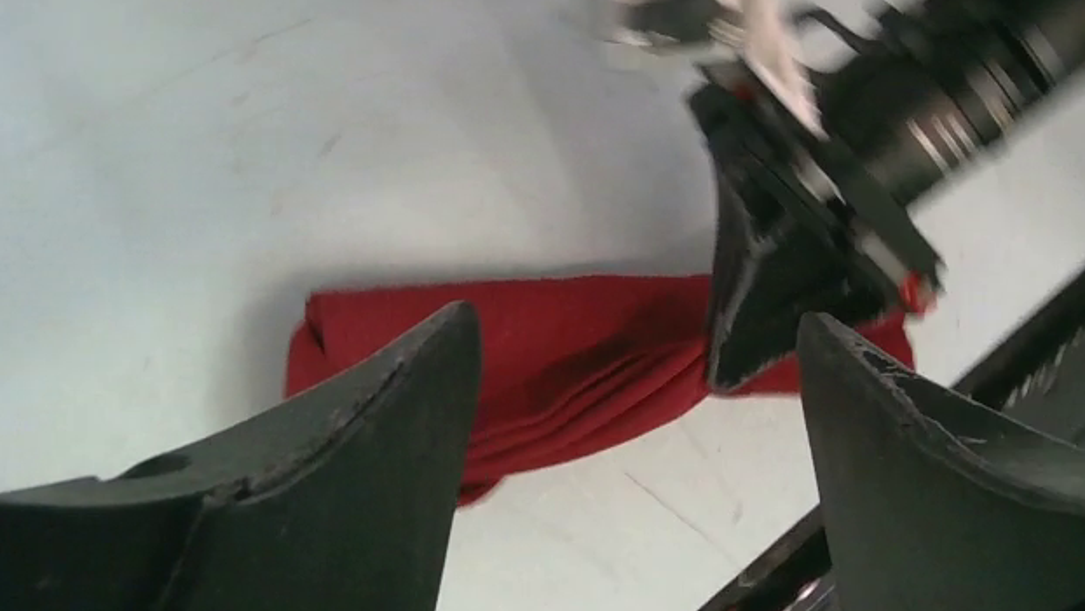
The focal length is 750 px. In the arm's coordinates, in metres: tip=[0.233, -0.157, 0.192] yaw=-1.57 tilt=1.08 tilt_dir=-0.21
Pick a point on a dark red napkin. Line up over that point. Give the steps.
Dark red napkin: at (593, 339)
Spot straight below the gripper: (477, 343)
Error right in the picture ~ 0.045 m
Error up in the picture ~ 0.002 m
Picture right, in the arm's axes = (cos(yaw), sin(yaw)) = (cos(-1.57), sin(-1.57)) = (0.001, -1.000)
Picture up, in the arm's axes = (-sin(yaw), cos(yaw)) = (1.000, 0.001)
Move = error right * picture right + error up * picture up = 0.045 * (0.001, -1.000) + 0.002 * (1.000, 0.001) = (0.002, -0.045) m
New position = tip + move = (0.233, -0.157) + (0.002, -0.045) = (0.235, -0.202) m
Distance to move = sqrt(0.002**2 + (-0.045)**2) = 0.045 m
Lined up before moving (within 0.02 m)? 0.045 >= 0.02, so no
